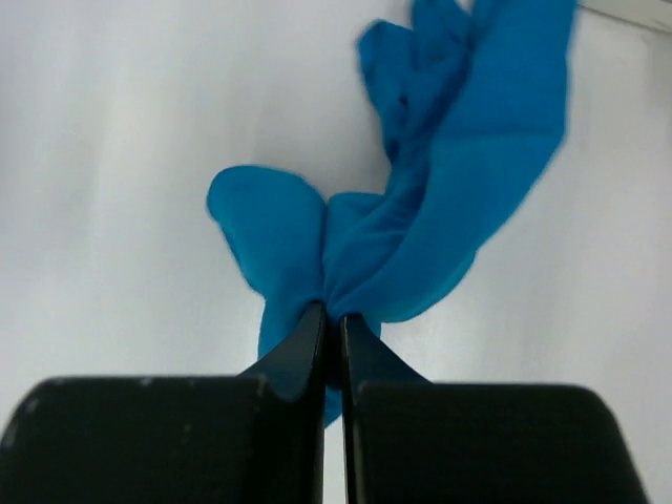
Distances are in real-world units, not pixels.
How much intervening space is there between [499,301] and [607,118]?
181mm

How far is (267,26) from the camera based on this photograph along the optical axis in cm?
33.6

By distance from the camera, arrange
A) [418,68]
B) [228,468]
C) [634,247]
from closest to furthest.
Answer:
1. [228,468]
2. [418,68]
3. [634,247]

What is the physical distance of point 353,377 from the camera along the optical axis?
78mm

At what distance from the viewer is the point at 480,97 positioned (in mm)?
262

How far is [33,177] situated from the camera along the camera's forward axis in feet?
1.069

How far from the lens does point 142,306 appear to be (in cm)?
32.5

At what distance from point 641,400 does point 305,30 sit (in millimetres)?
412

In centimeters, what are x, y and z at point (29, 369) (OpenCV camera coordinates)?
(-24.7, 9.1, 32.2)

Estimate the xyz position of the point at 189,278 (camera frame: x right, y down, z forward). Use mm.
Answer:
(-121, 19, 327)

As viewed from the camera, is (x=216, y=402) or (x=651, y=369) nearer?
(x=216, y=402)

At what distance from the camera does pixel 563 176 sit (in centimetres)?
33.9

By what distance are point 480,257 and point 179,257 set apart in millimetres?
243

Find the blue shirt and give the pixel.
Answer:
(452, 179)

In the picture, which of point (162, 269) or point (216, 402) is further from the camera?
point (162, 269)

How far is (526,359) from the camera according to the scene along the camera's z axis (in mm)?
333

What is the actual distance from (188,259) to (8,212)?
0.149 meters

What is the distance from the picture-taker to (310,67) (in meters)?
0.336
